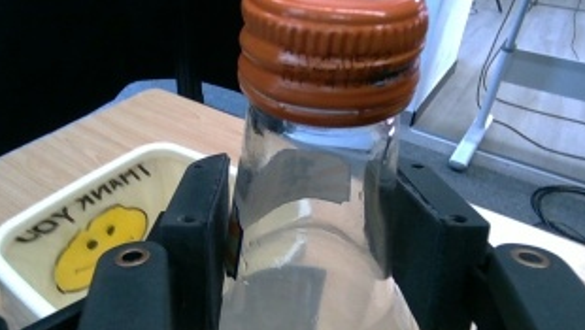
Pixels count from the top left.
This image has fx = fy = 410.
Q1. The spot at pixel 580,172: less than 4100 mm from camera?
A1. yes

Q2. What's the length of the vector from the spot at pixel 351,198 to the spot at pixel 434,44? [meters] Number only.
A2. 1.872

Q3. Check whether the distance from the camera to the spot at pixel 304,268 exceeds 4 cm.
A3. yes

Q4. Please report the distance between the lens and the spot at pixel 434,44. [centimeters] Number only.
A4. 177.5

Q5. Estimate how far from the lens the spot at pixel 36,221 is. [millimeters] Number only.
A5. 266

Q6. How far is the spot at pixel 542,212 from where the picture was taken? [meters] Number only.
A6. 1.500

